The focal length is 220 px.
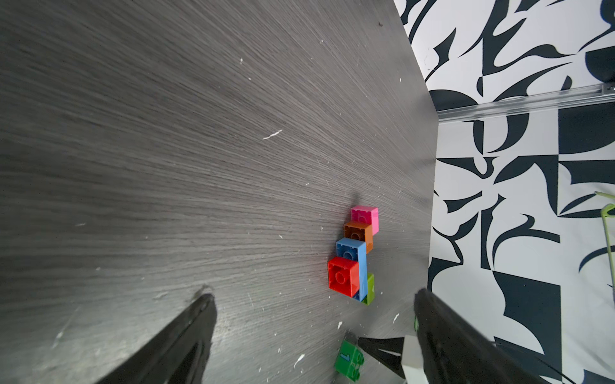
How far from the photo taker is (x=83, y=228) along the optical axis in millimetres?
101

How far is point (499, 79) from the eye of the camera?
23.89 inches

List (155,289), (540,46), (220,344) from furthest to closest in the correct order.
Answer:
1. (540,46)
2. (220,344)
3. (155,289)

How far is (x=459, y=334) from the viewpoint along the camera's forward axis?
6.9 cm

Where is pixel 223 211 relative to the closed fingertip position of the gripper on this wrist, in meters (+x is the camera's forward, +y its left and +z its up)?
(0.059, 0.065, 0.033)

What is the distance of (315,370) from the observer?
0.24 metres

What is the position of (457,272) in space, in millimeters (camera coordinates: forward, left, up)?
(672, -452, -258)

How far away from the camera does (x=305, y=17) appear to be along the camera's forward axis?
0.713 feet

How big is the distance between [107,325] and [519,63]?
0.85m

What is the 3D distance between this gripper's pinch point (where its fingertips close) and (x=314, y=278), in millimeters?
149

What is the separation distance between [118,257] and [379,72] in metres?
0.39

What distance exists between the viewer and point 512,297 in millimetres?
585

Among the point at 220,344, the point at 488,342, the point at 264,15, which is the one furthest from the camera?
the point at 264,15

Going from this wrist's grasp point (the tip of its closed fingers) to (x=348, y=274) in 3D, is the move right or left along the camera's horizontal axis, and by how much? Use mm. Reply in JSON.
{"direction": "right", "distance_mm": 40}

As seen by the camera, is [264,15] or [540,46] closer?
[264,15]

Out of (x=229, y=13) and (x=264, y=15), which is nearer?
(x=229, y=13)

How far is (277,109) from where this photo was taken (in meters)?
0.19

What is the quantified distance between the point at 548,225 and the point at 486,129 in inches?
12.30

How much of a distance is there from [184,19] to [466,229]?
823 millimetres

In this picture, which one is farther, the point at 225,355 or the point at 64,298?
the point at 225,355

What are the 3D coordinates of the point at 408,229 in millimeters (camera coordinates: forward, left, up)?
(503, -222, -98)

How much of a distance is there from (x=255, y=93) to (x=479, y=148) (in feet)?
2.63

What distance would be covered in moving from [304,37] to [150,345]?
241 millimetres

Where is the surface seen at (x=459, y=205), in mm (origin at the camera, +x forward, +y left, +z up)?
(709, -481, -65)

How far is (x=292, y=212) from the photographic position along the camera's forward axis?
0.683 feet

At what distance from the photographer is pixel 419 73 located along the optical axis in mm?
558

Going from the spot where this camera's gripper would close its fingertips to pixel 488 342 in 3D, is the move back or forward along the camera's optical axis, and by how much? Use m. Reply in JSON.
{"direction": "back", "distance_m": 0.031}
